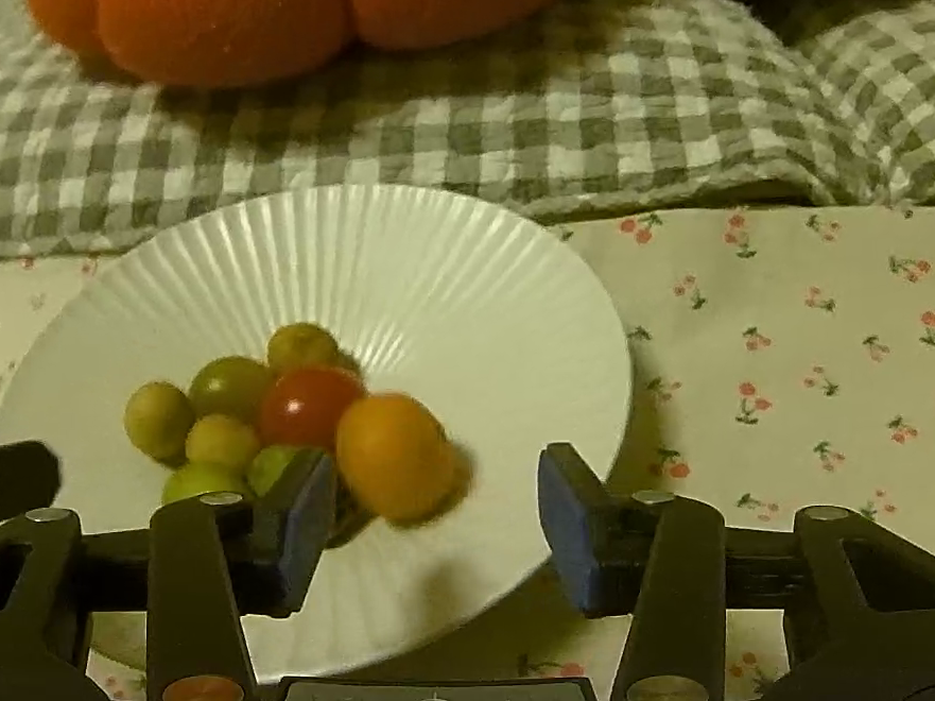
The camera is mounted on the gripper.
| the small orange real width (centimetres) | 3.1 |
| camera range to the red fruit at (x=304, y=409) (centimetres) | 24.3 |
| range to the white ribbed plate (centimetres) | 28.7 |
| depth of the small orange (centimetres) | 21.5 |
